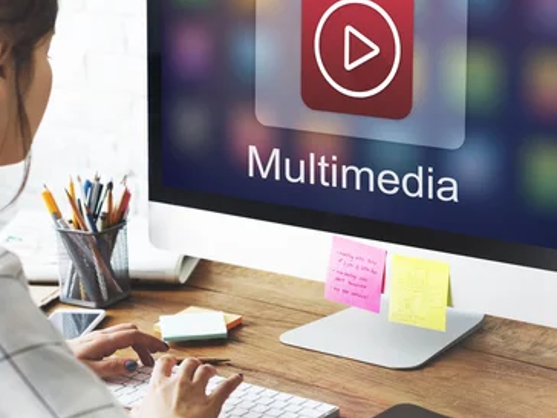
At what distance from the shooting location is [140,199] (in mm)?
2229

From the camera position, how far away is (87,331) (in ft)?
5.00

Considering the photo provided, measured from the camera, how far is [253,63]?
1468 millimetres

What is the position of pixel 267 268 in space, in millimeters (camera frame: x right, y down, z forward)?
(-14, 73, 1527)

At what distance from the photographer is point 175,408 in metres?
1.23

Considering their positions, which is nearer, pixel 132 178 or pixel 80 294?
pixel 80 294

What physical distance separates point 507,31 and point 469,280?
0.28 m

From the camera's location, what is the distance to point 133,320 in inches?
62.2

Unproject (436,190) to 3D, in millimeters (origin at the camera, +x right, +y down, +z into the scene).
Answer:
(172, -20, 1366)

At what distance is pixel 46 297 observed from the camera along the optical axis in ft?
5.42

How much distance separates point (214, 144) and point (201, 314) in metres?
0.22

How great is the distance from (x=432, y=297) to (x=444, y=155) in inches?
6.6

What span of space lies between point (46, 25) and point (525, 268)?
0.56 m

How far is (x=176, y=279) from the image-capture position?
1.69 m

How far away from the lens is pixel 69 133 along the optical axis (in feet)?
7.64

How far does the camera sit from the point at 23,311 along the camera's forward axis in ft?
3.22

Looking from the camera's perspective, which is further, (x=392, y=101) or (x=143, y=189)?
(x=143, y=189)

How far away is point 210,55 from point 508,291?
455 millimetres

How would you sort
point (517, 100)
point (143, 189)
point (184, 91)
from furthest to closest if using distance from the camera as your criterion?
1. point (143, 189)
2. point (184, 91)
3. point (517, 100)

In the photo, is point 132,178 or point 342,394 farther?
point 132,178

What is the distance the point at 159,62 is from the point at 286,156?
0.72ft

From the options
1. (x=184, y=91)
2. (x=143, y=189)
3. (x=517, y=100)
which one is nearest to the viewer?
(x=517, y=100)

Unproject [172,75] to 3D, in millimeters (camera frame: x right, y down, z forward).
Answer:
(-133, -166, 1552)
